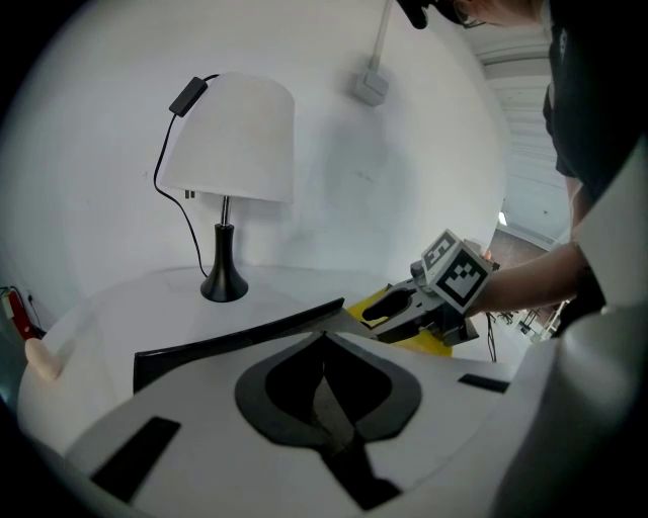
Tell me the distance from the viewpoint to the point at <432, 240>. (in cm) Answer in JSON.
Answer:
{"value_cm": 68.3}
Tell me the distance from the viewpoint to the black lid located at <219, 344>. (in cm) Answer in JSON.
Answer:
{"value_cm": 10.9}
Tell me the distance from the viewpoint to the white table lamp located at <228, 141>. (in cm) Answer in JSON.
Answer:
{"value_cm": 12.8}
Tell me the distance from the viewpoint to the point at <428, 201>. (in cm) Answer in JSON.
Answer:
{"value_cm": 57.1}
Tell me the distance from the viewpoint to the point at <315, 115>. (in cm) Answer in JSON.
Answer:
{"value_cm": 31.1}
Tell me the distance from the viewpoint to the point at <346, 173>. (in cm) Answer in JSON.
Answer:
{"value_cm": 40.5}
